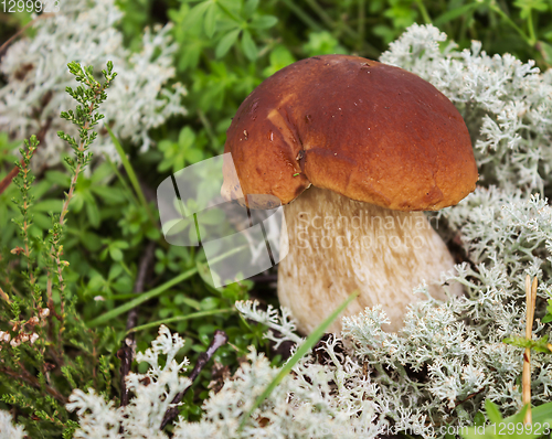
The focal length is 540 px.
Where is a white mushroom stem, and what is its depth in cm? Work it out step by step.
Location: (356, 259)
Opposite edges: (285, 257), (453, 261)
Apparent size = √((453 − 285)² + (261 − 257)²) = 168 px
Actual size ≈ 7.0 cm
Distance = focal length × actual size ÷ apparent size = 540 × 7.0 ÷ 168 = 22.5 cm
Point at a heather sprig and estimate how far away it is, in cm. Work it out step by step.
Location: (82, 156)
Opposite edges: (49, 303), (91, 67)
Apparent size = √((91 − 49)² + (303 − 67)²) = 240 px
Actual size ≈ 8.7 cm
Distance = focal length × actual size ÷ apparent size = 540 × 8.7 ÷ 240 = 19.6 cm
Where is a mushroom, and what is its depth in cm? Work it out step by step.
Location: (353, 181)
Opposite edges: (322, 57), (389, 329)
Apparent size = √((389 − 322)² + (329 − 57)²) = 280 px
Actual size ≈ 10.4 cm
Distance = focal length × actual size ÷ apparent size = 540 × 10.4 ÷ 280 = 20.1 cm
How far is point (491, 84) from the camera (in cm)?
24.0
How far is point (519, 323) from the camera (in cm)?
20.5
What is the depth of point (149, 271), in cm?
28.6
